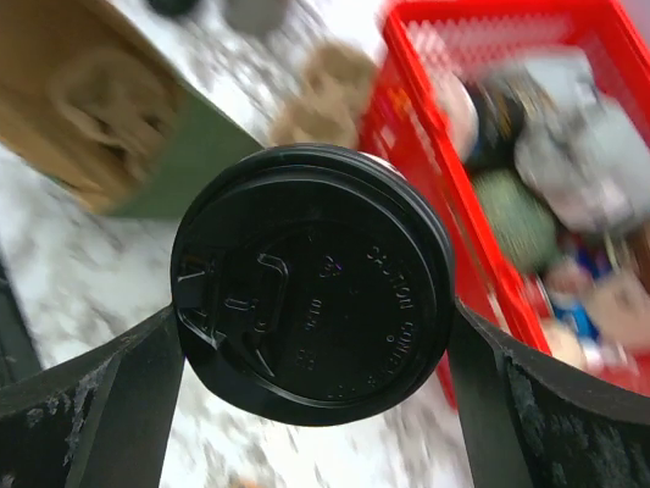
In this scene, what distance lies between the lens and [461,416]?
0.433ft

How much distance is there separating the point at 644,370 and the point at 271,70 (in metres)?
0.632

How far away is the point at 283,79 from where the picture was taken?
2.375 feet

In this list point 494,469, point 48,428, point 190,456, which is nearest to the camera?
point 48,428

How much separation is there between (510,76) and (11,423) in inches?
23.79

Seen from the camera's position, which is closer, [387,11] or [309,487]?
[387,11]

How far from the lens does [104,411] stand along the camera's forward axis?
0.095 meters

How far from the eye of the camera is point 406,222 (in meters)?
0.127

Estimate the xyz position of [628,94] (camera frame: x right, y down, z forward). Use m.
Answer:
(0.358, -0.176, 0.555)

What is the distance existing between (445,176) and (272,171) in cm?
33.2

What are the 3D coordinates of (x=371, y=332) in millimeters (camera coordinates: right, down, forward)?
(13, 25, 135)

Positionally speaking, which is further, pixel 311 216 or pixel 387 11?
pixel 387 11

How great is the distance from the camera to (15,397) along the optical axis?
0.082 meters

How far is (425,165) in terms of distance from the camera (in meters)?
0.476

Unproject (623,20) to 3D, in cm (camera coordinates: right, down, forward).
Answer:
(34.5, -25.8, 54.5)

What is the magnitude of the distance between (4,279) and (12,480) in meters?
0.549

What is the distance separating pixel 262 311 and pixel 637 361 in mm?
559

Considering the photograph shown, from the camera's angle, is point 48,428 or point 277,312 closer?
point 48,428

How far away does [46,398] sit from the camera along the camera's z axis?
0.267 ft

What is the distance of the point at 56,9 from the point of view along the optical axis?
1.247 ft

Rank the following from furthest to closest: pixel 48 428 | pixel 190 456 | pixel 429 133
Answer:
pixel 190 456, pixel 429 133, pixel 48 428

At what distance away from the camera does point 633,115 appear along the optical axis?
0.554 m

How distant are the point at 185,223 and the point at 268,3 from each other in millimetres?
612
